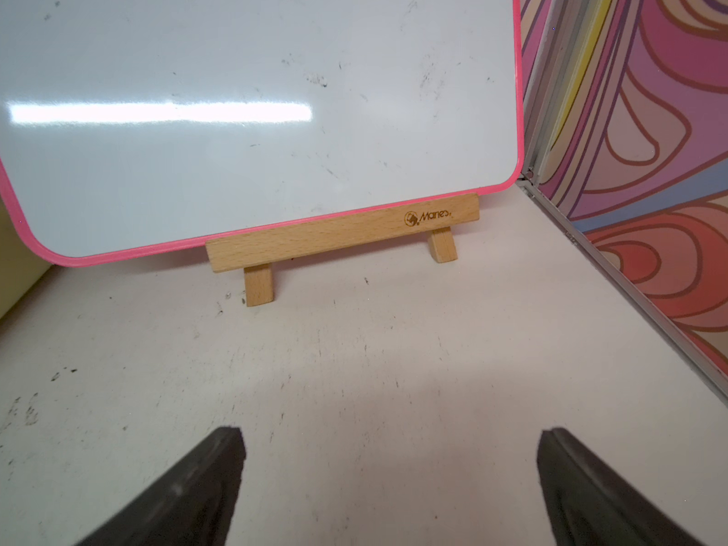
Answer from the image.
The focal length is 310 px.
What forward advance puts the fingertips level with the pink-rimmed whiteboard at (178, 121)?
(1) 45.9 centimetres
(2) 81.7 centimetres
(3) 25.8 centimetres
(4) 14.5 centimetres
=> 4
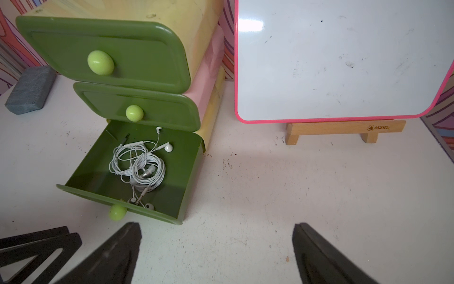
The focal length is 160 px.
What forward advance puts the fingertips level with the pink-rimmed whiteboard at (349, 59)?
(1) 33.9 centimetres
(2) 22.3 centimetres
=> 2
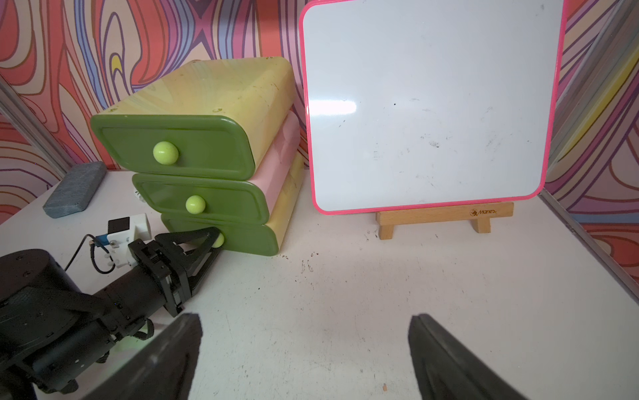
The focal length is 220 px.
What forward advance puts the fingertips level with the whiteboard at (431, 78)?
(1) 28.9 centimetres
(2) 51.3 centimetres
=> 1
